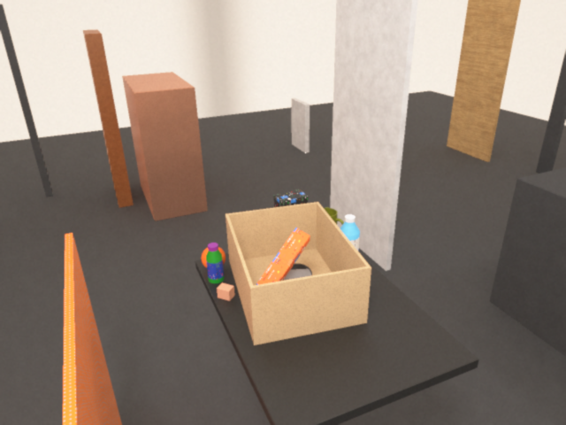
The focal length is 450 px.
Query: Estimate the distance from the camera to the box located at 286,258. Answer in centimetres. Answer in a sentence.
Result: From the viewpoint of this photo, the box located at 286,258 is 115 centimetres away.
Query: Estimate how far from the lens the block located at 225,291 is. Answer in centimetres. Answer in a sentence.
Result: The block located at 225,291 appears at a camera distance of 125 centimetres.
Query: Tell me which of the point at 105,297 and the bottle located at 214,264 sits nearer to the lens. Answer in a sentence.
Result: Of the two, the point at 105,297 and the bottle located at 214,264, the one nearest the camera is the bottle located at 214,264.
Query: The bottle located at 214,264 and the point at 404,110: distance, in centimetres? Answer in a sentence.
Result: The bottle located at 214,264 and the point at 404,110 sit about 128 centimetres from each other.
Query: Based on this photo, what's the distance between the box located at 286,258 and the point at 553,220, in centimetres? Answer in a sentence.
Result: The 3D distance between the box located at 286,258 and the point at 553,220 comes to 129 centimetres.
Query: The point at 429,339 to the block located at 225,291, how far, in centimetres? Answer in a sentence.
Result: The Euclidean distance from the point at 429,339 to the block located at 225,291 measures 55 centimetres.
